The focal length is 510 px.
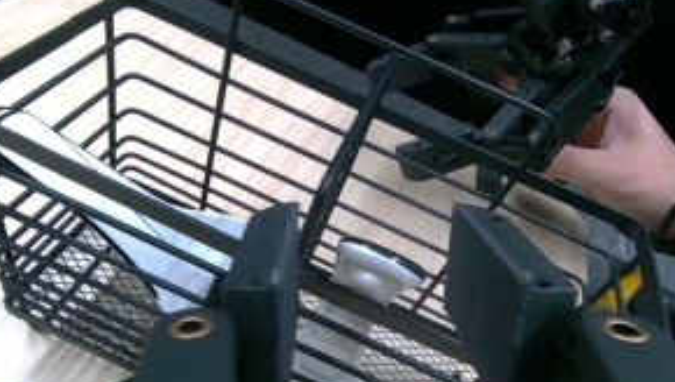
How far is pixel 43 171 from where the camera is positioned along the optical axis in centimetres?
13.8

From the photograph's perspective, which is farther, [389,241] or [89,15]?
[389,241]

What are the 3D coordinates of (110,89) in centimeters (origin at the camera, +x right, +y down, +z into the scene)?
(-8.8, -3.9, 19.5)

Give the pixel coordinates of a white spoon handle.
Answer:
[375,269]

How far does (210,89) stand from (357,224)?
150 mm

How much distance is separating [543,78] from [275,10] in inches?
47.87

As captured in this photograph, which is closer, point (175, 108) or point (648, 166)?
point (648, 166)

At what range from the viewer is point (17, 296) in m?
0.192

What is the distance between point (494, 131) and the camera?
0.254m

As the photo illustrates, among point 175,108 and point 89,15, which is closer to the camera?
point 89,15

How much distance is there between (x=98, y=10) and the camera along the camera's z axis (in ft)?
0.558

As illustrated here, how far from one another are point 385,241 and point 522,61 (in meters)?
0.131

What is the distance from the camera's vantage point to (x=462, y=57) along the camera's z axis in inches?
12.39

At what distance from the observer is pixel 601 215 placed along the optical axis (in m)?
0.182

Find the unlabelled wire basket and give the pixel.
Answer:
(129, 105)

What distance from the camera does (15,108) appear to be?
0.473ft

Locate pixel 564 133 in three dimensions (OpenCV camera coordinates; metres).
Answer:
(0.118, -0.030, 0.265)

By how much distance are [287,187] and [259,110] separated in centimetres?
7.6

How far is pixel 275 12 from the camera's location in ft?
4.527
